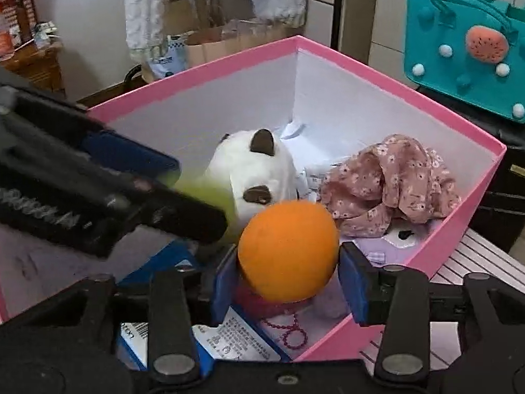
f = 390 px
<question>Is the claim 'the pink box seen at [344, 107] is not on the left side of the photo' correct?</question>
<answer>yes</answer>
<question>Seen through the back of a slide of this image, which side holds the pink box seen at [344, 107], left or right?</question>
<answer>left</answer>
